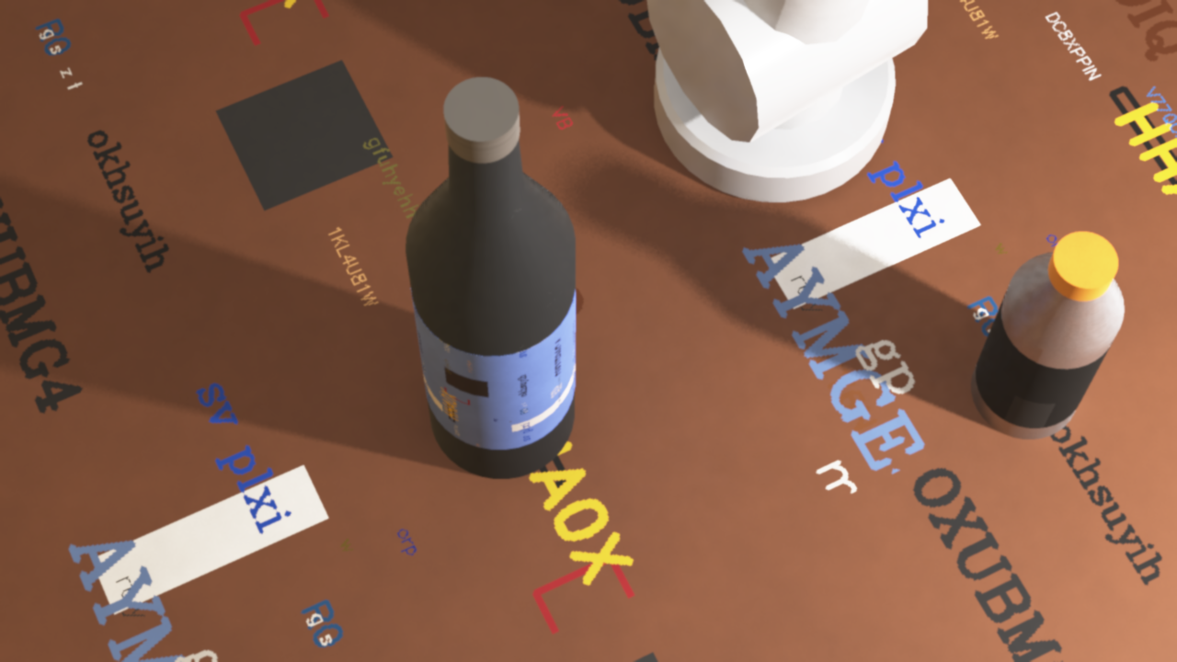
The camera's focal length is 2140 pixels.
Does the bottle near (x=1049, y=337) sit beyond the 600 mm mark from the camera? Answer: Yes
Camera-wise, the surface at (x=852, y=1) or the surface at (x=643, y=16), which is closer? Answer: The surface at (x=852, y=1)
camera to the surface at (x=1085, y=263) distance pls
Roughly is fine. Answer: ~992 mm
